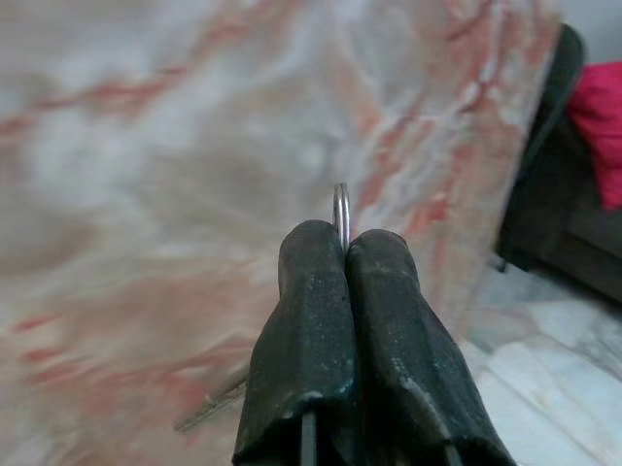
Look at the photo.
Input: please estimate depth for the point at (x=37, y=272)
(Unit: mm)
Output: 214 mm
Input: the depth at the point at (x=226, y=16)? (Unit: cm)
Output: 21.6 cm
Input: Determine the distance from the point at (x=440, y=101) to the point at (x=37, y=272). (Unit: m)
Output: 0.352 m
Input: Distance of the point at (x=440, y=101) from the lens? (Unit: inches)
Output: 15.0 in
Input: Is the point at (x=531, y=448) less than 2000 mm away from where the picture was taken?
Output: yes
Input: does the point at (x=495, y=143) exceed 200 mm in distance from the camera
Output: yes
